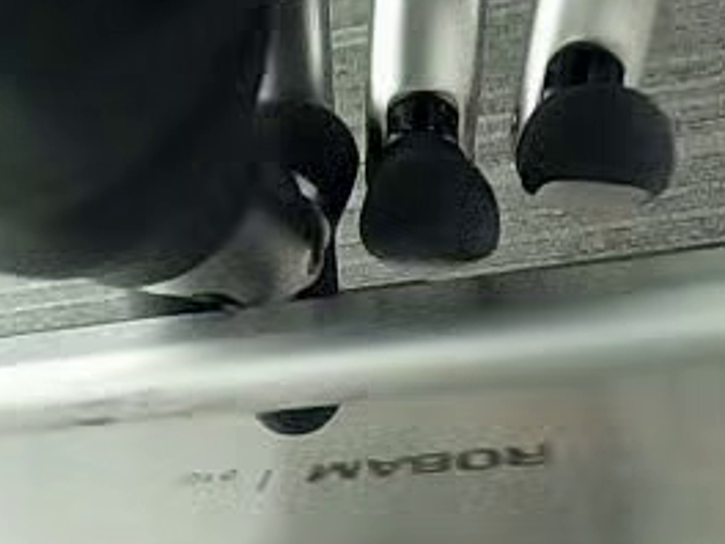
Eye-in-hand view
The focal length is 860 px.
Can you tell how far the spot at (215,119) is from the camera, in metres? Round it. Reply in plain English.

The camera is 0.07 m from the spot at (215,119).

Can you tell how far the spot at (275,229) is from the camera, in metres? Round it. Reply in plain English.

The camera is 0.10 m from the spot at (275,229).

Can you tell how far the spot at (111,259) is from the camera, in metres? Round it. Reply in plain English.

The camera is 0.08 m from the spot at (111,259).

Can you tell how far the spot at (286,523) is from the camera, in metres? Round it. Reply in plain English.

The camera is 0.18 m from the spot at (286,523).

Can you tell how far the spot at (146,31) is from the camera, in metres? Round it. Reply in plain English.

The camera is 0.06 m from the spot at (146,31).

Can you tell how far the spot at (470,402) is from the camera, in metres? Round it. Reply in plain English.

The camera is 0.17 m from the spot at (470,402).

Checking: how far is the spot at (259,48) from my camera right now, in metres? Round it. Reply in plain English.

Its depth is about 0.08 m.

